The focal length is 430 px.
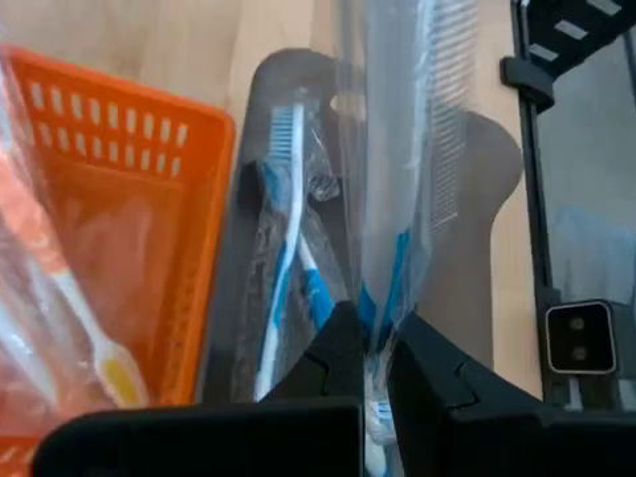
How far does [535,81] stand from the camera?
0.35 meters

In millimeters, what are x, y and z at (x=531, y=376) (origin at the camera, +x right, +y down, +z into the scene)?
(141, 91, 275)

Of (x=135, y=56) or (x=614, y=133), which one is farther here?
(x=614, y=133)

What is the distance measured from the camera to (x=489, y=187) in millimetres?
218

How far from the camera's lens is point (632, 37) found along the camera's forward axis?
210.4 cm

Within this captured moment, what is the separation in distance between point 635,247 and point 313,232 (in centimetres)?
68.8

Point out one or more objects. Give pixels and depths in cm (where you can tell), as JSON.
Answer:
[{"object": "orange basket", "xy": [125, 147], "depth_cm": 20.0}, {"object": "clear wrapper", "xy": [386, 199]}, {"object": "orange toothbrush", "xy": [32, 232], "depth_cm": 15.4}]

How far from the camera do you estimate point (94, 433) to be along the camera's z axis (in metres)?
0.04

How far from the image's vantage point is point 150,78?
0.772ft

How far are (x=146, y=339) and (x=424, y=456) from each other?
16.1 centimetres

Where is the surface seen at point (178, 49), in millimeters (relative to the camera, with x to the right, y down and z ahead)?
(-79, -107, 246)

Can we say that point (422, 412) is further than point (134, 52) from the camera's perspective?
No

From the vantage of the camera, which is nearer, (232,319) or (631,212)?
(232,319)

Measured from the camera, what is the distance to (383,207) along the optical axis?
92 mm

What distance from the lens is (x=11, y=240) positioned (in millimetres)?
152

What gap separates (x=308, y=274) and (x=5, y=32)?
0.19m

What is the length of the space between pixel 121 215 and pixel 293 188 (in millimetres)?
85

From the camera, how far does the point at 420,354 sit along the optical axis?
7.5 cm
